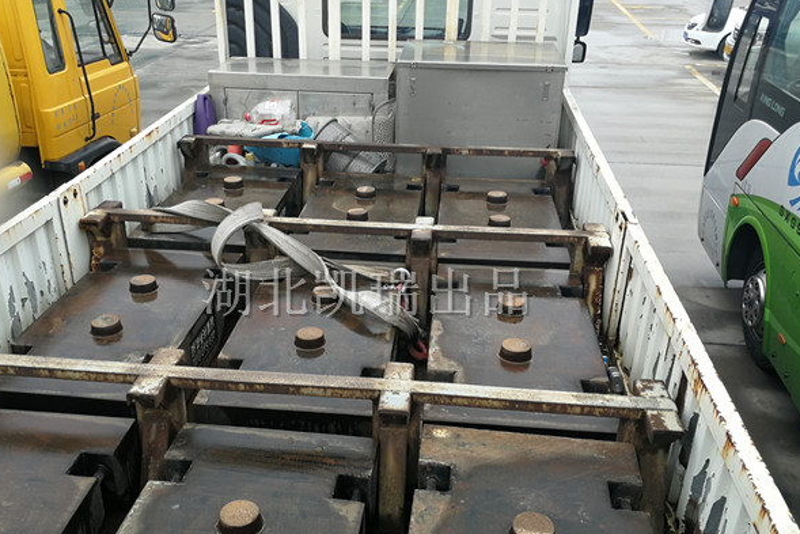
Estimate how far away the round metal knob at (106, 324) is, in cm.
273.5
